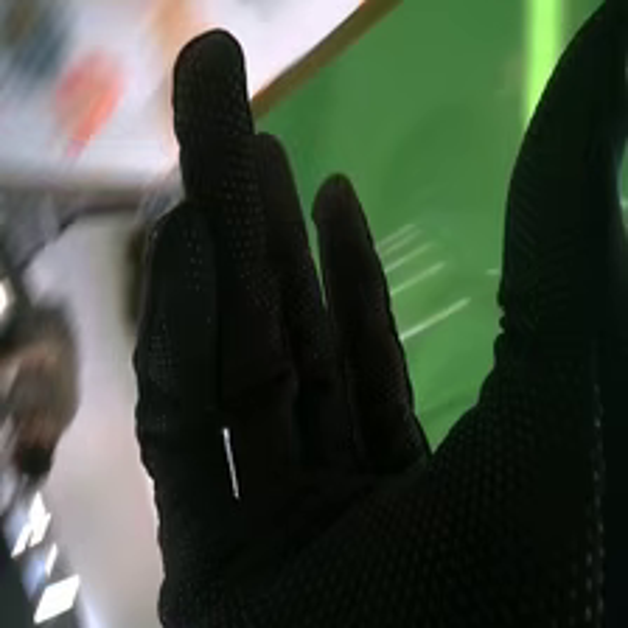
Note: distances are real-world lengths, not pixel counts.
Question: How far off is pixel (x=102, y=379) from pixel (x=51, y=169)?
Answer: 2783 millimetres

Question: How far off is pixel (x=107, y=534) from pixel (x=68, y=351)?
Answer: 1049 millimetres

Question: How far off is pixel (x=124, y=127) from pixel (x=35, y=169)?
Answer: 74 millimetres

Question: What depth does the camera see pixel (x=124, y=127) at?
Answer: 295 millimetres

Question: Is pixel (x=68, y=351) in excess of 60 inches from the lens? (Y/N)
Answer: Y

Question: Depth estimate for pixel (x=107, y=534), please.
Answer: 2649 millimetres

